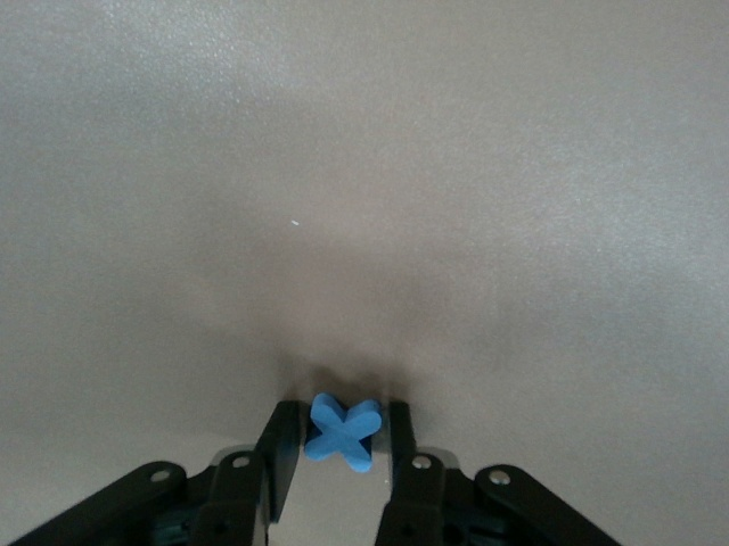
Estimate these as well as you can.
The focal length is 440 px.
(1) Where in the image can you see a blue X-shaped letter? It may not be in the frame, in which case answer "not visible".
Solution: (338,430)
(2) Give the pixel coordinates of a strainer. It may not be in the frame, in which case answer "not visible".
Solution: not visible
